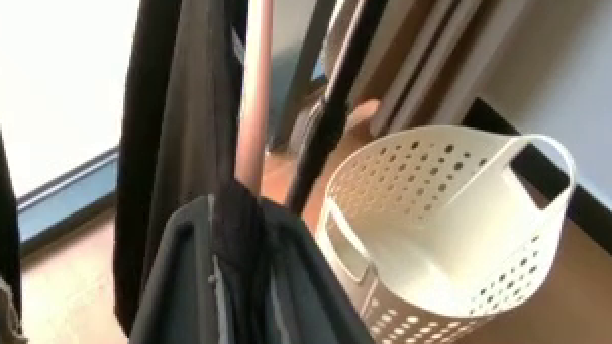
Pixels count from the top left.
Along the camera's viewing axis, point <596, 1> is 133.1 centimetres out.
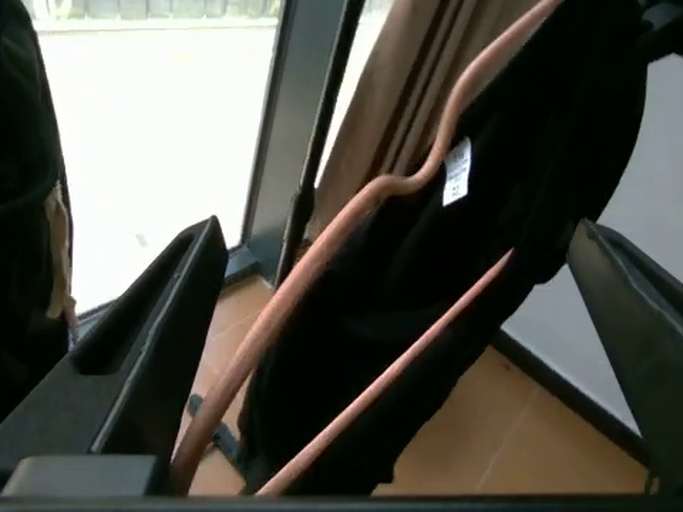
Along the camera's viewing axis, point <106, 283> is 126.5 centimetres out.
